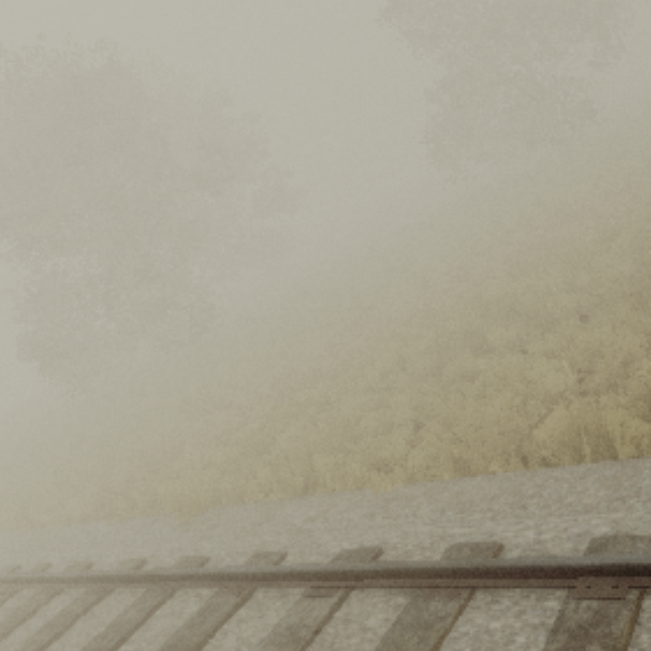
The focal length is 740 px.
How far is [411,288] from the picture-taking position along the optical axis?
20.9 metres

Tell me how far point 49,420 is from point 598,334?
23.7 metres

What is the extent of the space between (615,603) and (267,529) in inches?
213

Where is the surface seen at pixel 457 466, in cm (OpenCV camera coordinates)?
(160, 167, 876)

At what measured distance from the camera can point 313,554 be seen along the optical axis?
25.7 feet

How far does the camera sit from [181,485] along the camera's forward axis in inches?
503

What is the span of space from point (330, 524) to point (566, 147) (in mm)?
28150

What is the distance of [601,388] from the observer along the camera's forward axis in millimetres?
9092

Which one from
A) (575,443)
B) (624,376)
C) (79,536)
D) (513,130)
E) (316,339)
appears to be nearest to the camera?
(575,443)

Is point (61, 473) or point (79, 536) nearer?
point (79, 536)

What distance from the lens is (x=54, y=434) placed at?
27.4m

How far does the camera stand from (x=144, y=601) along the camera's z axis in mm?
8795

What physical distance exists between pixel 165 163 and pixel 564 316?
19839mm

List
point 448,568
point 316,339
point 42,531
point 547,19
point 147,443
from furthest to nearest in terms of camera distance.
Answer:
point 547,19 > point 316,339 > point 147,443 > point 42,531 > point 448,568

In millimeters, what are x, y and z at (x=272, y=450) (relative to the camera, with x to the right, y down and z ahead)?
(-803, 2032, 12514)

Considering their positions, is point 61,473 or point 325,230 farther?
point 325,230

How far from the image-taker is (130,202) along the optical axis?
27.2 m

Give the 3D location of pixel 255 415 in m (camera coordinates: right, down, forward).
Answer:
(-1.32, 1.80, 15.42)

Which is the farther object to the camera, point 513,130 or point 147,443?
point 513,130

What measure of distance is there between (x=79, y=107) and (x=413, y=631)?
23.3 m

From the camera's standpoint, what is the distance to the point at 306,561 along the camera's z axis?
7762mm

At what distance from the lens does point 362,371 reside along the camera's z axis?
15319 millimetres

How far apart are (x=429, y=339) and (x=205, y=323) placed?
14.4m
